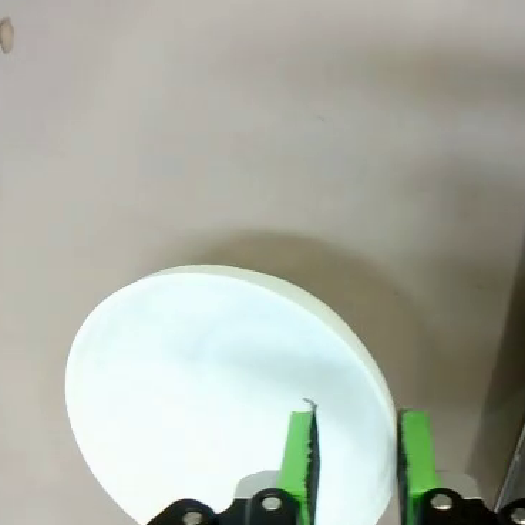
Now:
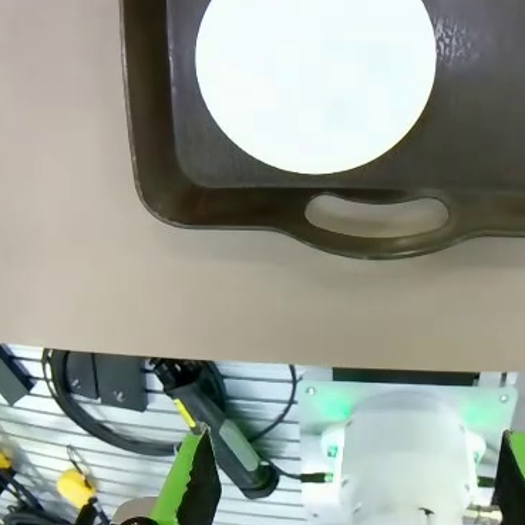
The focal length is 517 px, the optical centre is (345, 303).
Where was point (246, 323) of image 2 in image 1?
out of view
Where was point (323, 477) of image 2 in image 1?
out of view
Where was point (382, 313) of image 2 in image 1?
out of view
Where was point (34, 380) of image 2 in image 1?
out of view
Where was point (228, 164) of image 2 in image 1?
out of view
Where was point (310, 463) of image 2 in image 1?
out of view
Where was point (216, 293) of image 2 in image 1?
out of view
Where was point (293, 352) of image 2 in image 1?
out of view
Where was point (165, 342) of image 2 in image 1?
out of view
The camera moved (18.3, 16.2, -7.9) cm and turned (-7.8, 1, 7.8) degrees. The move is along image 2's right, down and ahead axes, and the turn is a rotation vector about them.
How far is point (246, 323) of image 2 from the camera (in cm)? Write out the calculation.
In image 1: out of view, so can't triangulate
Depth ≈ 35.6 cm
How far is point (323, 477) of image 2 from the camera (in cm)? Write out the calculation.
In image 1: out of view, so can't triangulate
Depth ≈ 57.0 cm
